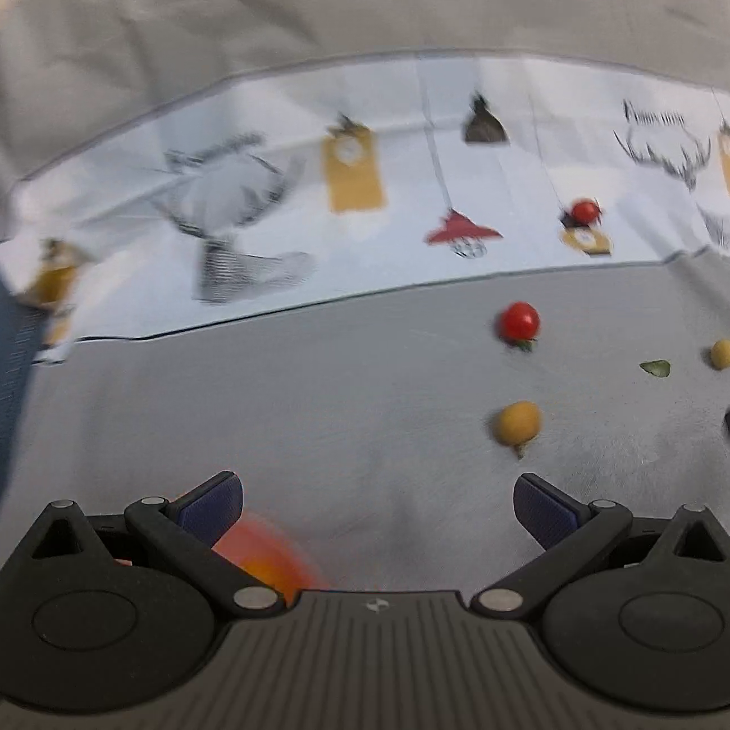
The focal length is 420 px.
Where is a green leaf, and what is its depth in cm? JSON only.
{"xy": [655, 368], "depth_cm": 30.3}
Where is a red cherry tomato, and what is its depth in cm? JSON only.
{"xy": [520, 322], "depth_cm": 31.7}
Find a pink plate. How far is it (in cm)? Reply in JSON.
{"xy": [263, 553], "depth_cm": 22.0}
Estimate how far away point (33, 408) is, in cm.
30.9
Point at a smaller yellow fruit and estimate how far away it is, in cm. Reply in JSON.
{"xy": [722, 354], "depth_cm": 28.8}
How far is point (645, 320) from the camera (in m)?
0.333
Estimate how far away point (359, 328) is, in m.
0.348
